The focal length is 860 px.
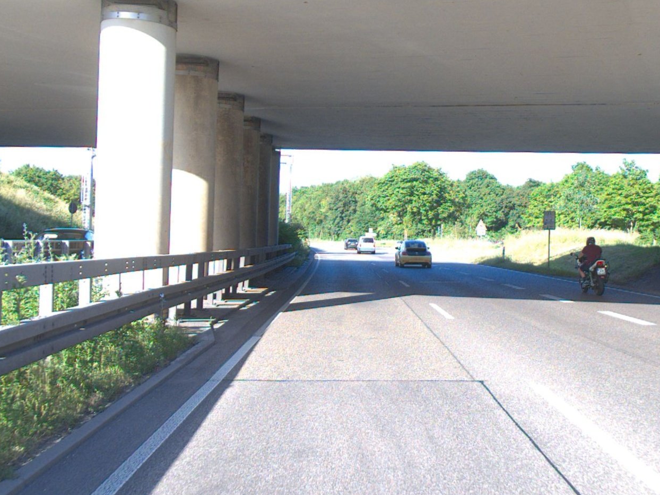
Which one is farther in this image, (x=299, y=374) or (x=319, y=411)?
(x=299, y=374)

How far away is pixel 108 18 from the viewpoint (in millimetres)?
14905

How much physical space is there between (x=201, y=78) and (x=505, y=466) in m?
15.6

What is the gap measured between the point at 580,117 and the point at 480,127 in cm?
419

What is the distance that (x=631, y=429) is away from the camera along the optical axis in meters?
7.07

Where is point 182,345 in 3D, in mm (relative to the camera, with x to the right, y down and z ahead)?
(-1956, 1231, 11515)

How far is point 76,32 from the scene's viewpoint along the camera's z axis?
1794 cm

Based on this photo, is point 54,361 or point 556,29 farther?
point 556,29

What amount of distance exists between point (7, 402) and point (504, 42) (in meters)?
12.4

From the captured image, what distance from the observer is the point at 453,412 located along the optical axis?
7.80 meters

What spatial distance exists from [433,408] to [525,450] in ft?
5.61

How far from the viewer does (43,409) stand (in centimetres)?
685

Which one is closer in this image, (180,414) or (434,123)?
(180,414)

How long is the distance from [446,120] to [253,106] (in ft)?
20.8

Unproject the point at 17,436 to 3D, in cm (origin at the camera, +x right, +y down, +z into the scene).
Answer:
(-211, 122, 594)

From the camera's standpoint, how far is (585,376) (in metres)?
9.83

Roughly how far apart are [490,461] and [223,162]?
1995cm

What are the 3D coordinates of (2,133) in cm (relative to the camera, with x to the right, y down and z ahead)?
(-1530, -508, 4102)

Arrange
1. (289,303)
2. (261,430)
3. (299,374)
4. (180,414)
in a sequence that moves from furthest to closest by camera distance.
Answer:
(289,303)
(299,374)
(180,414)
(261,430)

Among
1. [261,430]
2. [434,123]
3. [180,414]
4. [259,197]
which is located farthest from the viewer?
[259,197]

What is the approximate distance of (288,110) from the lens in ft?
91.3

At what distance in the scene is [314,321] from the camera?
16789 mm

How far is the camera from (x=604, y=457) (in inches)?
242
